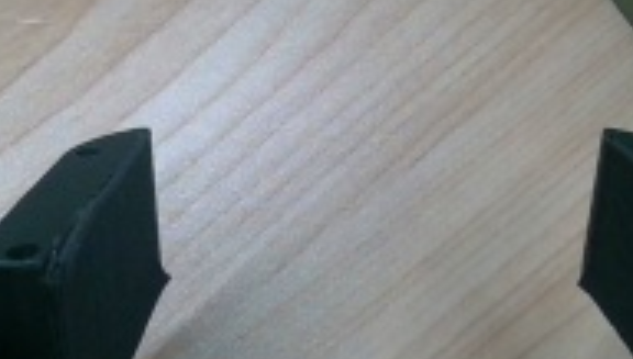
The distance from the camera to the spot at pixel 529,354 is 12.0 centimeters.
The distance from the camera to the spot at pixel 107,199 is 8.2 centimeters.
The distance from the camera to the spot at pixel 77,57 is 14.3 centimeters.
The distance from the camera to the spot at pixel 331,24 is 15.6 centimeters.
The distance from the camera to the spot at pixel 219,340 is 11.4 centimeters.
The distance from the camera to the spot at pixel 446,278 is 12.5 centimeters.
